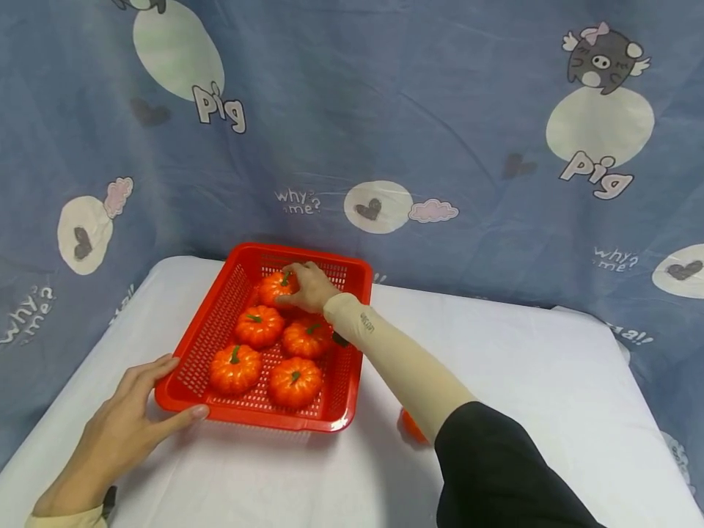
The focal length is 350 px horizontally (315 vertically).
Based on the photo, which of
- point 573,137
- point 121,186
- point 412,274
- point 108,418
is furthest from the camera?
point 412,274

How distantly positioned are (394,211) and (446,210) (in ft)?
0.321

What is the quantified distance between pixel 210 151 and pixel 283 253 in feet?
0.763

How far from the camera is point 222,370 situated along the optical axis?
0.544 meters

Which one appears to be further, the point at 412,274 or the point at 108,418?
the point at 412,274

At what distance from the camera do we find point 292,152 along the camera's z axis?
58.7 centimetres

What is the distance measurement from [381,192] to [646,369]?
2.280ft

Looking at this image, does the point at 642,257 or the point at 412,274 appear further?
the point at 412,274

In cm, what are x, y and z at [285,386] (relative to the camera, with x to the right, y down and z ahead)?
(-9.9, 20.5, 53.8)

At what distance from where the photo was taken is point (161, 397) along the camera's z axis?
0.470m

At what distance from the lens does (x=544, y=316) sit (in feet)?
2.500

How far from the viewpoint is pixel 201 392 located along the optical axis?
1.830 feet

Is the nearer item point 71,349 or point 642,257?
point 71,349

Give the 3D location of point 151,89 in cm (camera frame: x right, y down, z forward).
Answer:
(-30.6, -29.7, 55.3)

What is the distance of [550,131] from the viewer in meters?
0.537

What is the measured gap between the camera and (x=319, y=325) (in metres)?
0.617

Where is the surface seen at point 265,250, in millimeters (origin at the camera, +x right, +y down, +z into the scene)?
(-163, -28, 673)

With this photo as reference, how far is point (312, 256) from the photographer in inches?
26.26

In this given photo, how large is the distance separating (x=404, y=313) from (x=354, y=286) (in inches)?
7.42

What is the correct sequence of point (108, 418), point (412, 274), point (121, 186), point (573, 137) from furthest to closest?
1. point (412, 274)
2. point (121, 186)
3. point (573, 137)
4. point (108, 418)

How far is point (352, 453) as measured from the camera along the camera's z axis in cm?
53.3

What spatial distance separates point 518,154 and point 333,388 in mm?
529

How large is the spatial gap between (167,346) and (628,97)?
2.665 ft
